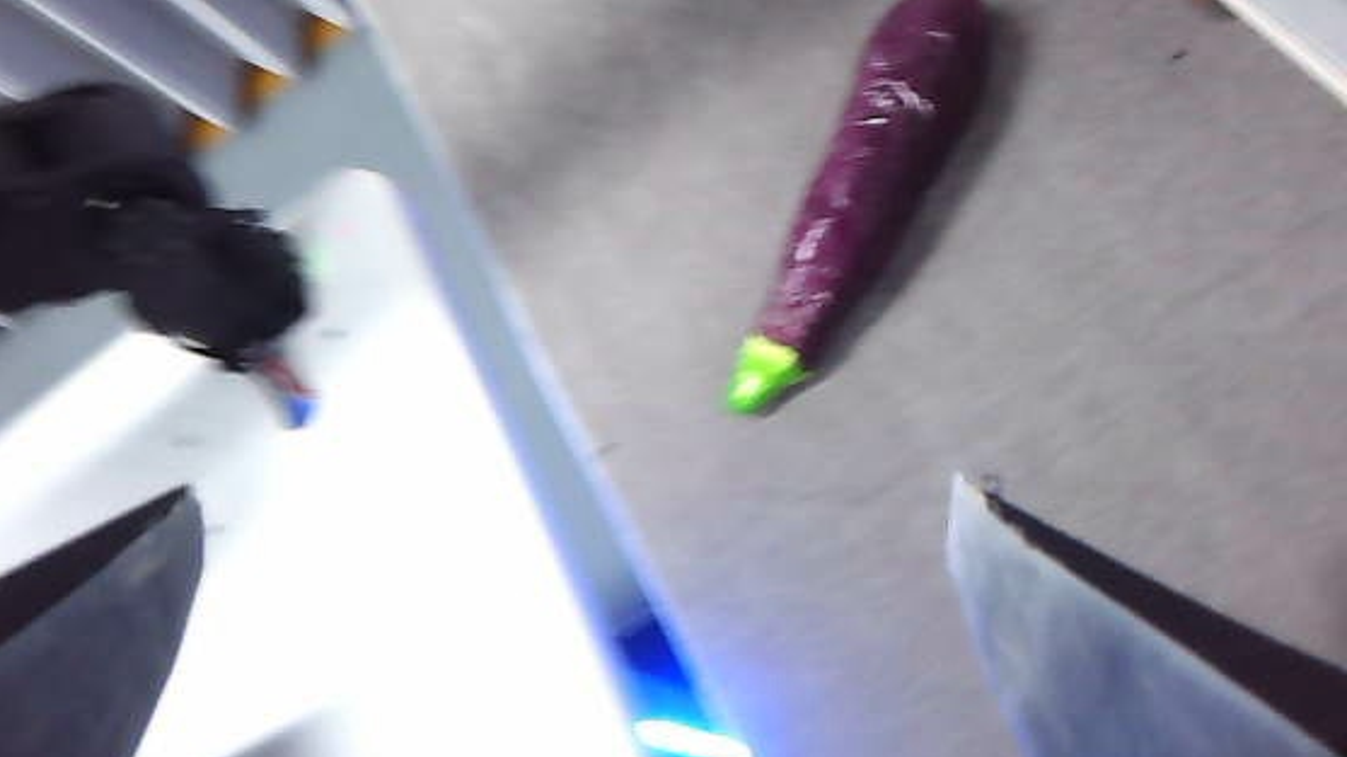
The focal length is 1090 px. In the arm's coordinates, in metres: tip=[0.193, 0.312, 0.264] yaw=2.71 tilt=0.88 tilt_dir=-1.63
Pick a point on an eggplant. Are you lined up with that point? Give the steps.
Eggplant: at (864, 189)
Going straight down, the gripper lands at: (907, 693)
Error right in the picture ~ 0.009 m (as if seen from straight overhead; perspective puts the point's pixel left of the landing spot)
Error up in the picture ~ 0.162 m
Picture right, in the arm's axes = (cos(yaw), sin(yaw)) = (cos(2.71), sin(2.71)) = (-0.908, 0.418)
Picture up, in the arm's axes = (-sin(yaw), cos(yaw)) = (-0.418, -0.908)
Move = error right * picture right + error up * picture up = 0.009 * (-0.908, 0.418) + 0.162 * (-0.418, -0.908) = (-0.076, -0.143) m
Target = tip + move = (0.193, 0.312) + (-0.076, -0.143) = (0.117, 0.169) m
Length of the move = sqrt((-0.076)**2 + (-0.143)**2) = 0.162 m
Lined up (within 0.02 m)? 0.162 >= 0.02, so no
